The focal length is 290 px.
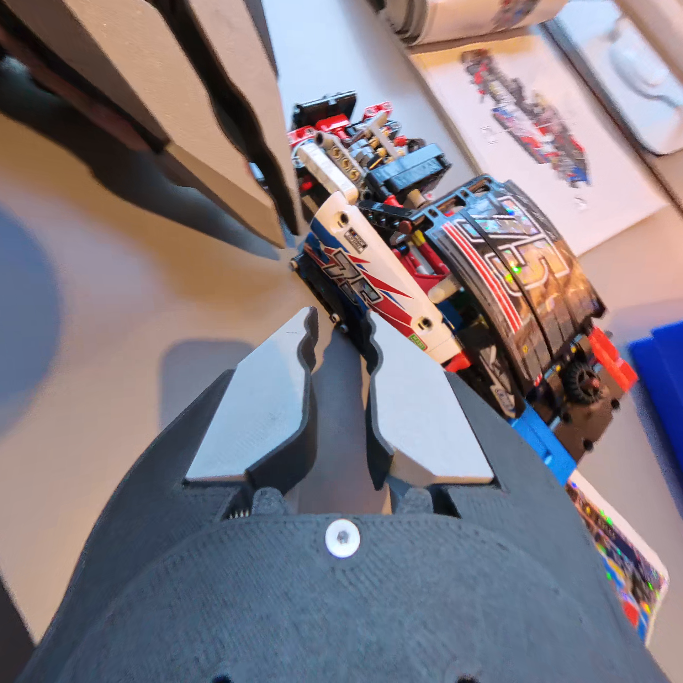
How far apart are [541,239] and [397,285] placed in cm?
7.2

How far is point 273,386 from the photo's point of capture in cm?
8.8

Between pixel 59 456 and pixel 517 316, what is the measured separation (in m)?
0.204

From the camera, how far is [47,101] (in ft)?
0.525

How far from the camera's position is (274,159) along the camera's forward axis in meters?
0.133

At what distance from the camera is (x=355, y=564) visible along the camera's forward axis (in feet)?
0.154

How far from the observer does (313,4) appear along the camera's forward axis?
238mm

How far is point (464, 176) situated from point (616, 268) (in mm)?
165

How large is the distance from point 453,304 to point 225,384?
0.102 meters

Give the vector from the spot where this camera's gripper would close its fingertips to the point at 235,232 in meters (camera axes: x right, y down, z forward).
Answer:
(-0.063, -0.051, 0.018)

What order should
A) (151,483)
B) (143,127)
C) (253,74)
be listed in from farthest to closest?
(253,74)
(143,127)
(151,483)

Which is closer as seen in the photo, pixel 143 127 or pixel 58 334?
pixel 143 127

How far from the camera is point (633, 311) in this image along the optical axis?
0.250m

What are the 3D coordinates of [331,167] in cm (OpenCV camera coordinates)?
(-0.5, -8.7, 14.4)

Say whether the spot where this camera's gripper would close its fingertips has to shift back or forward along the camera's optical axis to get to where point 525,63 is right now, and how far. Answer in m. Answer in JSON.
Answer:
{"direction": "forward", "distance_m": 0.139}

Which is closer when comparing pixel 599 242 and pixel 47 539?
pixel 47 539

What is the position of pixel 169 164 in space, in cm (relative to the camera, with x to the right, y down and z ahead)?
(-6.8, -7.0, 11.4)

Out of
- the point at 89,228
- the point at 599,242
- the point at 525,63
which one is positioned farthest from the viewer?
the point at 525,63

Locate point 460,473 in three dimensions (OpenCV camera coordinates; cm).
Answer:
(2.7, 3.0, 6.4)

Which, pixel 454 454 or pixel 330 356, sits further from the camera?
pixel 330 356

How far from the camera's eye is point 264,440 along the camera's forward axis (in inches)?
2.81

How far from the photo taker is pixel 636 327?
0.808 ft

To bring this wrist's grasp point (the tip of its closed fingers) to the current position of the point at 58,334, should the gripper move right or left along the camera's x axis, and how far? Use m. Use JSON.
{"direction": "left", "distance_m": 0.132}

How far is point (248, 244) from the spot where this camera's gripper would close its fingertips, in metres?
0.073

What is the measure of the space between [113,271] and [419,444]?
169mm

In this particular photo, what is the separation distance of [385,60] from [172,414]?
1.043 feet

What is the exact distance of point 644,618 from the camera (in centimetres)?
17.8
